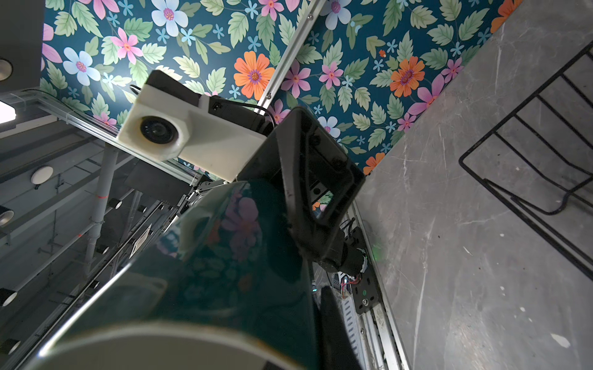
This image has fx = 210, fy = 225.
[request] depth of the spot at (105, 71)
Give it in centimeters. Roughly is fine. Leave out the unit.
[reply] 59
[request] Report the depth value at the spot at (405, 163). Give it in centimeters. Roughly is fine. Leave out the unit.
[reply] 56
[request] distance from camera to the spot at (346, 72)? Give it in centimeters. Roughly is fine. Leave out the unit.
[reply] 61
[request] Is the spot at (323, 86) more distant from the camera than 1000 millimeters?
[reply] nope
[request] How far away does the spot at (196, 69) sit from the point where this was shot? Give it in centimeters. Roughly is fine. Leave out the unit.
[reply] 59
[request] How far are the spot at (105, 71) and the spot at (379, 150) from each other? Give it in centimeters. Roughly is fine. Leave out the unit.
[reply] 86
